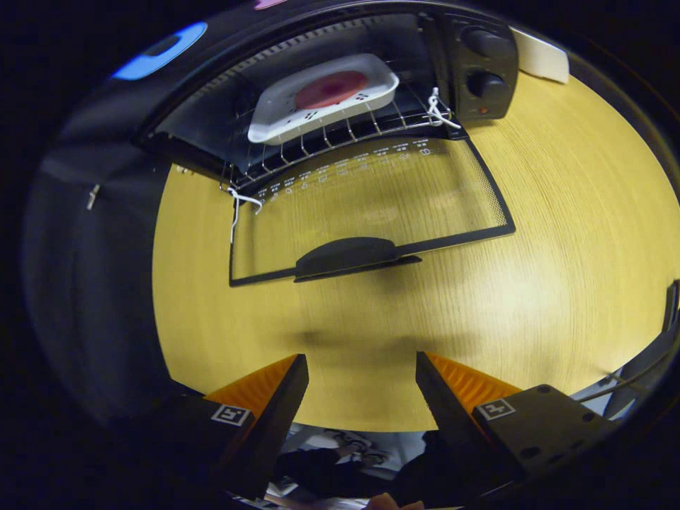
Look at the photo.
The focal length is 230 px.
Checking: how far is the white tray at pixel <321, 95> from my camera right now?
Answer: 17.5 centimeters from the camera.
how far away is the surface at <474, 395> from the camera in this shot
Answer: It's 7.4 centimeters away.
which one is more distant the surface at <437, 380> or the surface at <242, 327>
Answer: The surface at <242, 327> lies farther out.
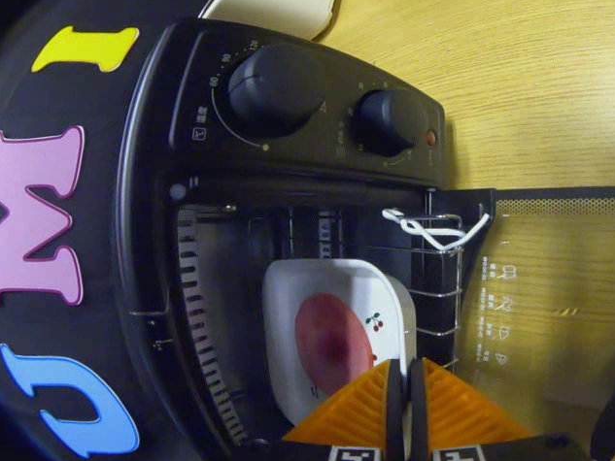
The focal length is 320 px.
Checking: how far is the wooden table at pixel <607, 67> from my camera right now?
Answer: 10.4 centimeters from the camera.
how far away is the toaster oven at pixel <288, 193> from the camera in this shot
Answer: It's 13.4 centimeters away.
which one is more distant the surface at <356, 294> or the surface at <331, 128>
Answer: The surface at <356, 294> lies farther out.
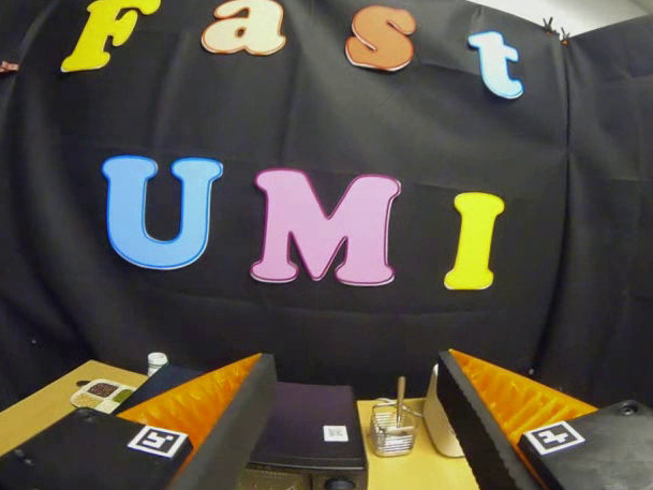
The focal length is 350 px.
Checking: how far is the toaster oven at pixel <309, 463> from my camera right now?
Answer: 32.8 centimeters from the camera.
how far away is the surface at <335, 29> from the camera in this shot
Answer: It's 81.0 centimeters away.
